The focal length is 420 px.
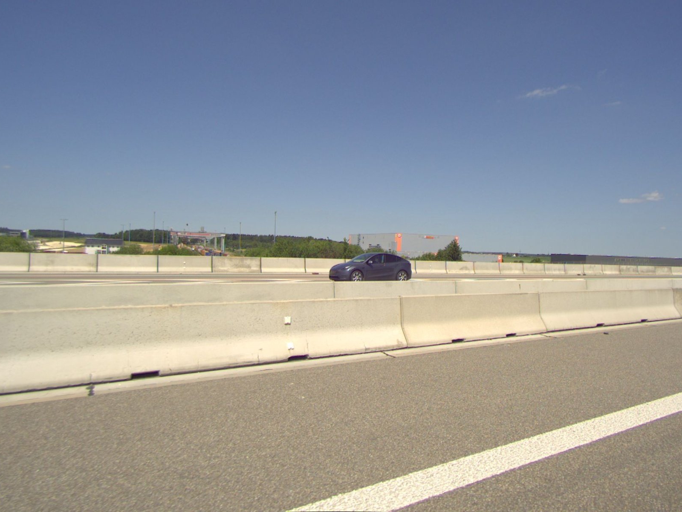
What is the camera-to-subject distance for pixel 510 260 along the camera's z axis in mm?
43520

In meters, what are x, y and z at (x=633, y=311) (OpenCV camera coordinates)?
(7.53, 1.38, 10.85)

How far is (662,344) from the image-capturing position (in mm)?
7589

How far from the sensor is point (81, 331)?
4825 mm

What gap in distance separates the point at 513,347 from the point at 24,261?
92.4ft

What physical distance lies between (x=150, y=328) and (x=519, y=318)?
6974 millimetres

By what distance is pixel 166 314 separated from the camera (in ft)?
17.3

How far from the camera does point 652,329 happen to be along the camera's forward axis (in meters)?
9.17

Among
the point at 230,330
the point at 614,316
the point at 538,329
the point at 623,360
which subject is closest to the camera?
the point at 230,330

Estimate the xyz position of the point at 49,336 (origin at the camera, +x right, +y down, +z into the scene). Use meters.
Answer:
(-3.24, 0.86, 4.64)

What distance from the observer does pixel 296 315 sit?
20.3 feet

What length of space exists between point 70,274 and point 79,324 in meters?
19.9

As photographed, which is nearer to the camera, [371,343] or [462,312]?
[371,343]

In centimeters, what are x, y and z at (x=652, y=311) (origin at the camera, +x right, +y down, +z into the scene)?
(837, 144, 1130)

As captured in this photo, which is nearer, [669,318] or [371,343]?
[371,343]

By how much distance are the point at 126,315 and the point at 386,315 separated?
3895mm

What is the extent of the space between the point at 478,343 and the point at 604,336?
9.65 feet

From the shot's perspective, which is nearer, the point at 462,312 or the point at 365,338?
the point at 365,338

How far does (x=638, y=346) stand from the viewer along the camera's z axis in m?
7.40

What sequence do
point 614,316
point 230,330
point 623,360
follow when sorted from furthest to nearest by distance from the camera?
point 614,316 > point 623,360 > point 230,330

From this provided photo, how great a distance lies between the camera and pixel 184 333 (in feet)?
17.6

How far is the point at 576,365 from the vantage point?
6.00 m

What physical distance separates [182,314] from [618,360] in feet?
20.7
